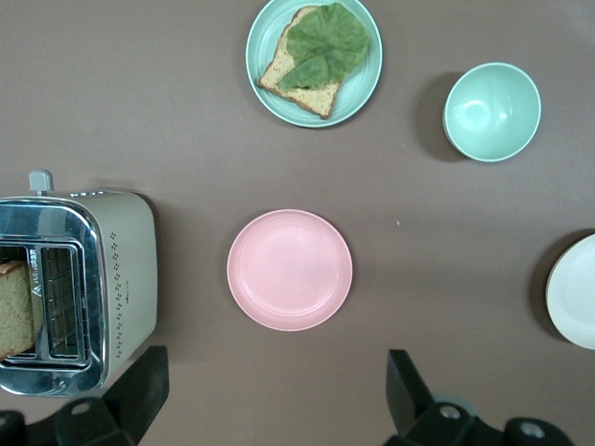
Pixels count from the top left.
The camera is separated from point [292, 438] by 65 cm.
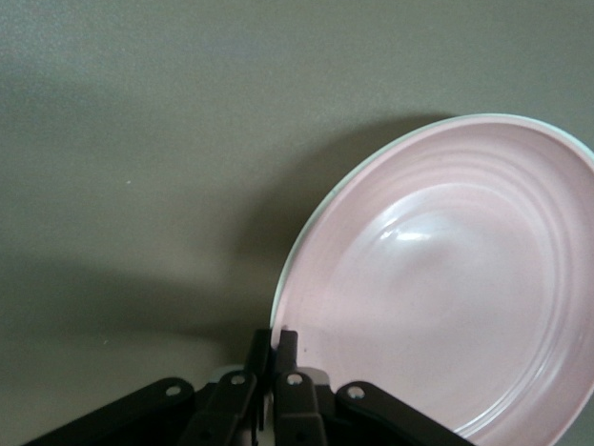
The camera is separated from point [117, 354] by 17 cm.
